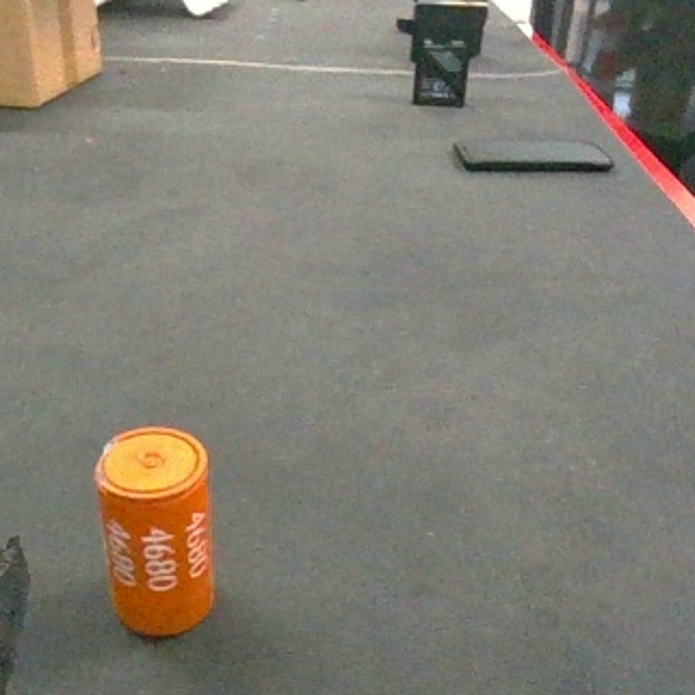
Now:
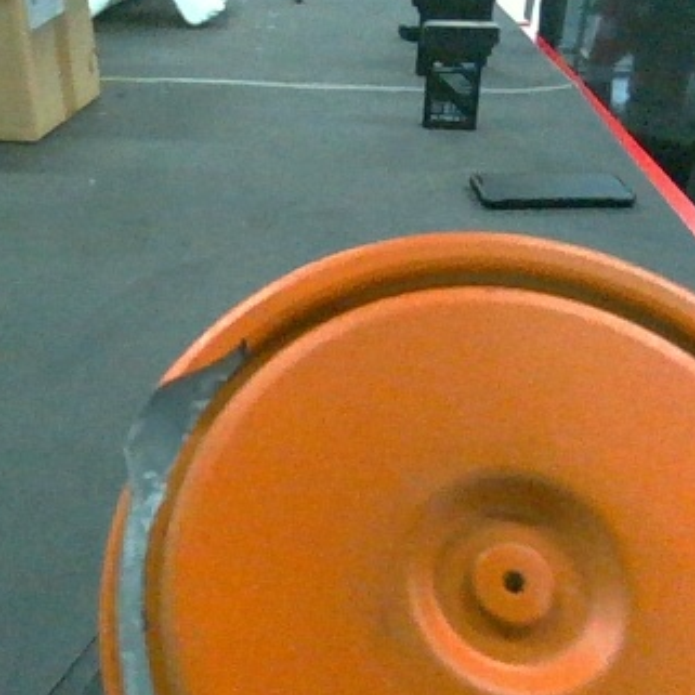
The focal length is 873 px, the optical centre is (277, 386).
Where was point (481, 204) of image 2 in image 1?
[463, 167]
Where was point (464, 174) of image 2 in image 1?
[448, 141]
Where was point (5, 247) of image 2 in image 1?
[1, 192]
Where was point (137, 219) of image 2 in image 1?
[130, 172]
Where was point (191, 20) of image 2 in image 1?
[195, 11]
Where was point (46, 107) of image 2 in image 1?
[48, 75]
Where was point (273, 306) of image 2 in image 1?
moved
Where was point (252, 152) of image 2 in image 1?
[245, 120]
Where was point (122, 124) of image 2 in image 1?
[121, 95]
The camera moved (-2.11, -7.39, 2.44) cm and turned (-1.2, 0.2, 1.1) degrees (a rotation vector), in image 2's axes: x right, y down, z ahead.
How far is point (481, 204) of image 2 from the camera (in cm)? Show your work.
In image 1: (463, 167)
Lens distortion: small
With the camera's turn undone = (463, 167) rotated by (1.2, -0.2, -1.1) degrees = (456, 144)
Parallax in y = 144 - 204 = -60 px
Pixels from centre = 144 - 386 = -242 px
Depth = (focal length × move down - pixels from centre × move ahead) / parallax = (873 × (-7.39) - (-242) × 2.44) / (-60) = (-6451.47 - (-590.48)) / (-60) = -5860.99 / (-60) = 97.7 cm
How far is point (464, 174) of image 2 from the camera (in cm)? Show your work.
In image 1: (448, 141)
Lens distortion: small
With the camera's turn undone = (448, 141) rotated by (1.2, -0.2, -1.1) degrees = (441, 118)
Parallax in y = 118 - 174 = -56 px
Pixels from centre = 118 - 386 = -268 px
Depth = (focal length × move down - pixels from centre × move ahead) / parallax = (873 × (-7.39) - (-268) × 2.44) / (-56) = (-6451.47 - (-653.92)) / (-56) = -5797.55 / (-56) = 103.5 cm
